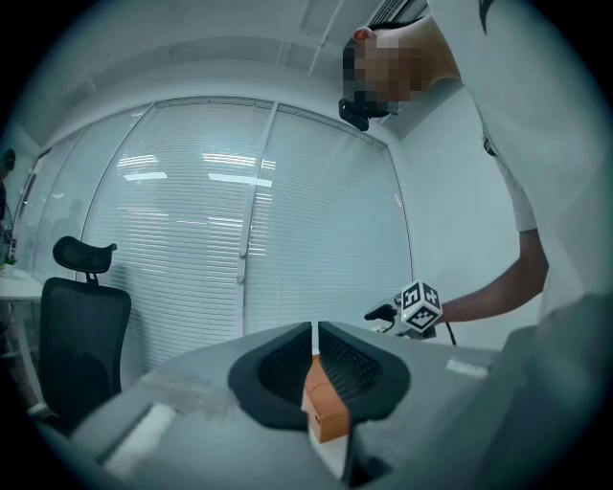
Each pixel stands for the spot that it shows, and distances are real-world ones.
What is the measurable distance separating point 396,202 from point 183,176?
51.85 inches

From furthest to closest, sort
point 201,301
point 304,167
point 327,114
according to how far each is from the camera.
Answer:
point 327,114, point 304,167, point 201,301

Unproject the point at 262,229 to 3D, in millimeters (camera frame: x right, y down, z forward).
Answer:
(-208, -76, 648)

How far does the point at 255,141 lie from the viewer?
69.6cm

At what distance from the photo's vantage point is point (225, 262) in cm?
57.2

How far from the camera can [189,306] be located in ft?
1.619

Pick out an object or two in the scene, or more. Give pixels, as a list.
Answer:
- orange box (326, 406)

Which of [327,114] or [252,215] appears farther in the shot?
[327,114]

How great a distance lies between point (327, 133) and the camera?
2.835 feet

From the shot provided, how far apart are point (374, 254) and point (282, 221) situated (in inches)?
21.57

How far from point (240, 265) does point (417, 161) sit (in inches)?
59.74

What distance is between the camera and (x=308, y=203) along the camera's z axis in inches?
28.84

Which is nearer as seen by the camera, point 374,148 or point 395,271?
point 395,271

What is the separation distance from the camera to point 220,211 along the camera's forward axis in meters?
0.595

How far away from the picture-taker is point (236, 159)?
2.132 feet

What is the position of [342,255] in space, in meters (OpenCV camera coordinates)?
(0.179, 0.049, 0.739)

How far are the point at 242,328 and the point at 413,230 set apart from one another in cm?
121.2

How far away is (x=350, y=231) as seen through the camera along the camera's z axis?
775 mm
